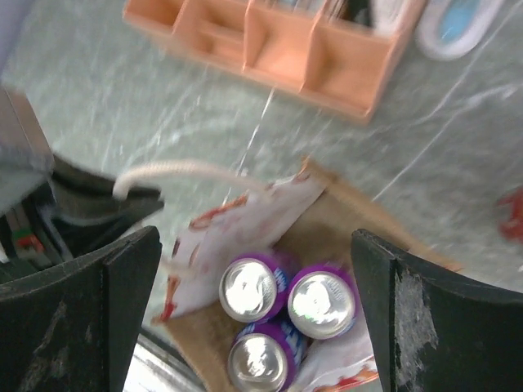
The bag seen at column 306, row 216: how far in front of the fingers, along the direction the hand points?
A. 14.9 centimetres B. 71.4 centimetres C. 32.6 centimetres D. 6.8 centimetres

A.

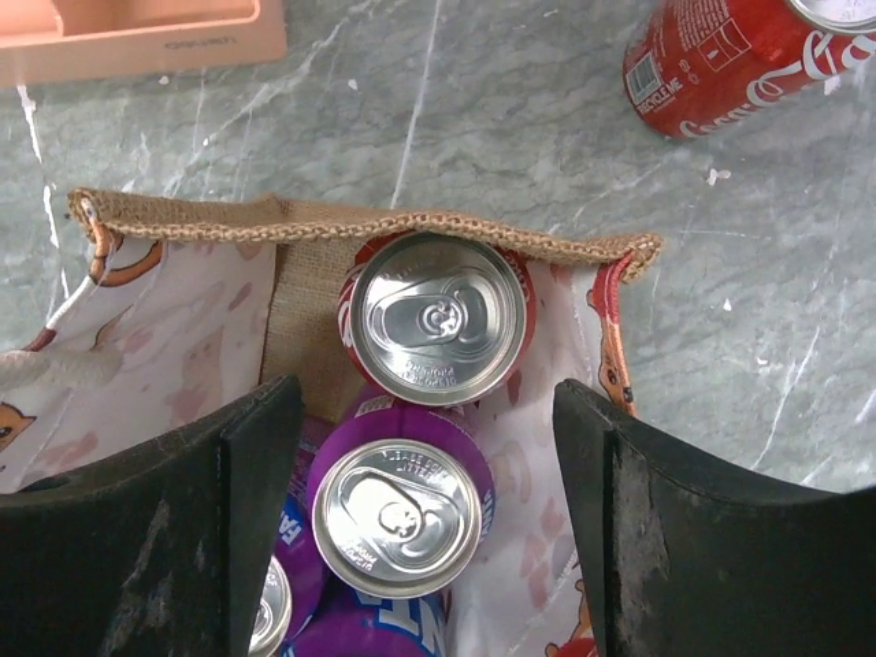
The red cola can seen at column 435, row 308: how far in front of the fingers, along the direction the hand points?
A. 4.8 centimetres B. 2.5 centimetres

B.

